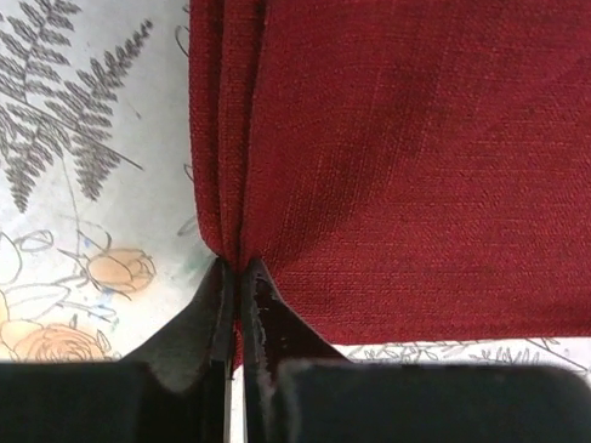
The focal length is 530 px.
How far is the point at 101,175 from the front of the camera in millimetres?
133

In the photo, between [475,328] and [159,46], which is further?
[475,328]

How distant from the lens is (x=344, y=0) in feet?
0.395

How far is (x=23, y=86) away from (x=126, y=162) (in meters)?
0.030

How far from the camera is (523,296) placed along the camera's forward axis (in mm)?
178

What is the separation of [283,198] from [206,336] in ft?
0.197

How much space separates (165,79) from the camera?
0.123 metres

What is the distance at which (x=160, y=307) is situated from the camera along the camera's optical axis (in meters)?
0.160

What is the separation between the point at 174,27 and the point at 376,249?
0.084 meters

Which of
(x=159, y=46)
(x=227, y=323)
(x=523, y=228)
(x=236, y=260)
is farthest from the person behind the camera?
(x=523, y=228)

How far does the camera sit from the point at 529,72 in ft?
0.452

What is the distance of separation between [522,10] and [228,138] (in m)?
0.076

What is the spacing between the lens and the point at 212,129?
0.127m

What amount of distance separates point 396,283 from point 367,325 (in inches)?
0.69

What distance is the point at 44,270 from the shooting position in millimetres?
145

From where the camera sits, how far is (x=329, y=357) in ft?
0.268

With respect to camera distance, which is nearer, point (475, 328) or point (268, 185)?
point (268, 185)

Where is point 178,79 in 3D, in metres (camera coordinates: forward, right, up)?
(0.124, -0.028, 0.034)

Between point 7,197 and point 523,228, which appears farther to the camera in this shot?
point 523,228

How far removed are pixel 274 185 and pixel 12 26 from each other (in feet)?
0.238

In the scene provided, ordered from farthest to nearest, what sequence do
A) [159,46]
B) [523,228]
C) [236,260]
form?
[523,228]
[236,260]
[159,46]

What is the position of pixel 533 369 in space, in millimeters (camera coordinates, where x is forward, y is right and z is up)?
(36, 15, -10)

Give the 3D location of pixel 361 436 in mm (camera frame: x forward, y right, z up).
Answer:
(32, 4, -13)
